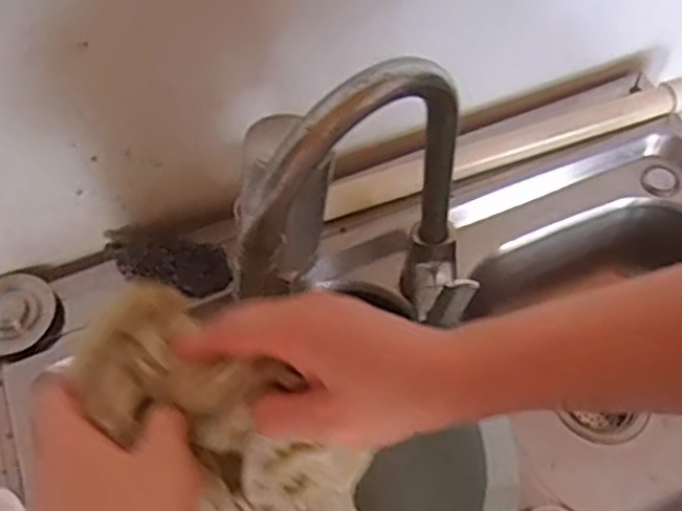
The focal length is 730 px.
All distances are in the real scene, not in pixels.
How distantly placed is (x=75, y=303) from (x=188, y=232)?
5.18 inches

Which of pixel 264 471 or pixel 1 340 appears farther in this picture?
pixel 1 340

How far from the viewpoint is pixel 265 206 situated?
0.413 meters

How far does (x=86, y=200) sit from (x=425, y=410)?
473mm

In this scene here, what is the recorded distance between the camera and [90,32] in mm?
555

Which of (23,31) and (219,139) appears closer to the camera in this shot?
(23,31)

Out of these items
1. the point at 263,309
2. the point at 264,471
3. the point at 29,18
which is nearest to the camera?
the point at 263,309

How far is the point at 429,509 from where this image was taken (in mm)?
748

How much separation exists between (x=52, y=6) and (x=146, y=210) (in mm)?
240

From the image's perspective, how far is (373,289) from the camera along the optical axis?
2.424 ft

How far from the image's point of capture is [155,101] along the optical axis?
62.0 cm

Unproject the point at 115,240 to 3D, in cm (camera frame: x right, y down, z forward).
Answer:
(-22.8, -1.5, 74.8)

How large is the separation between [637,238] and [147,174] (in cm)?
51.6

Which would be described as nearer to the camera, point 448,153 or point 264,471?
point 264,471

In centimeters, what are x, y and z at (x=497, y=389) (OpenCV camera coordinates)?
(7.2, 6.1, 33.1)

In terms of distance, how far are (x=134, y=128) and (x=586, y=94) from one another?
1.628ft

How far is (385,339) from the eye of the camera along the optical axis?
1.111 ft

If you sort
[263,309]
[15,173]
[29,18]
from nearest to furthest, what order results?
[263,309]
[29,18]
[15,173]

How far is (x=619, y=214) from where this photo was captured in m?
0.772

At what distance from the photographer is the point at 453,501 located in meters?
0.749

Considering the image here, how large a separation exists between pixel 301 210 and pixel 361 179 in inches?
10.57

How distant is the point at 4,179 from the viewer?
0.641 metres

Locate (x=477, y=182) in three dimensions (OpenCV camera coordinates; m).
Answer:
(0.146, -0.078, 0.776)
